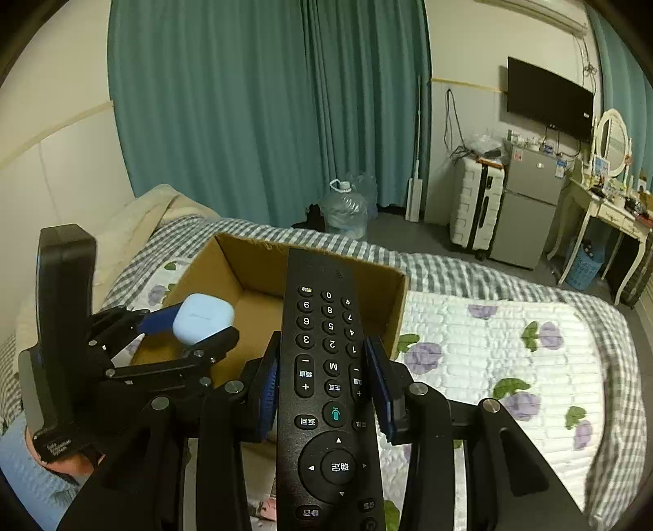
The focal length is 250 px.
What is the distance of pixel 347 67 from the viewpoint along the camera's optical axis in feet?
4.850

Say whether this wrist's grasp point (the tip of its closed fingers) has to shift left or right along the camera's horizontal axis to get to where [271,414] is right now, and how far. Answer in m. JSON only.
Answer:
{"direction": "left", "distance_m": 0.019}

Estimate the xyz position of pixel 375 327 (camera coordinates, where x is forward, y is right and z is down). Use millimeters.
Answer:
(302, 60, 66)

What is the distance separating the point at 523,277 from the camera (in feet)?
4.323

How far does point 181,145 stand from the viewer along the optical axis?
919 millimetres

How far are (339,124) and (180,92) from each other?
135.5cm

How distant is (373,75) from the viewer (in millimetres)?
1469

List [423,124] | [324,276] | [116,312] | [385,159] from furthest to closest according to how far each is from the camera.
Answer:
[385,159], [423,124], [116,312], [324,276]

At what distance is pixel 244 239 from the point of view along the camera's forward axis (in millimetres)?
263

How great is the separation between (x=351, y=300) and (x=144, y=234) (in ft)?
2.136

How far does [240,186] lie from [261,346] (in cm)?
123.7

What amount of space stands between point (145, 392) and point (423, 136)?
2.034m

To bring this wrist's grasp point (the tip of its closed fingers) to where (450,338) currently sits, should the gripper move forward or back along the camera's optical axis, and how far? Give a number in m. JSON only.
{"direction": "forward", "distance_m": 0.149}

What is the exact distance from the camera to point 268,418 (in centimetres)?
7.0

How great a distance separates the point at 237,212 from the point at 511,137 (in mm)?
1807

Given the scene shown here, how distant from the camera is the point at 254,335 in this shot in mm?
308

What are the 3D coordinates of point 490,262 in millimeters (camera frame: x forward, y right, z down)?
(1460, 1121, -83)

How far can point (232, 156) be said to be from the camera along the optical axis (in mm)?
1192

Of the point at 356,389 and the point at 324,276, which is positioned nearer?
the point at 356,389

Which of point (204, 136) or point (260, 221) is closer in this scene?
point (204, 136)

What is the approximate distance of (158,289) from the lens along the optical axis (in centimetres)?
37.5

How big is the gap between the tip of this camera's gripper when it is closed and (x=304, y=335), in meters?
0.035

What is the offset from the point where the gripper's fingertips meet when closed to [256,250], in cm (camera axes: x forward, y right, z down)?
(14.0, -7.8, -6.2)

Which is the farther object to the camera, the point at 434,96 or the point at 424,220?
the point at 424,220

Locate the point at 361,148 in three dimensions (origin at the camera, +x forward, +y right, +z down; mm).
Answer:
(1878, 287, -1033)

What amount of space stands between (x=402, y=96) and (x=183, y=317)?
2020mm

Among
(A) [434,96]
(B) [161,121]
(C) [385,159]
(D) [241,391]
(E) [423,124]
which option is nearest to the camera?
(D) [241,391]
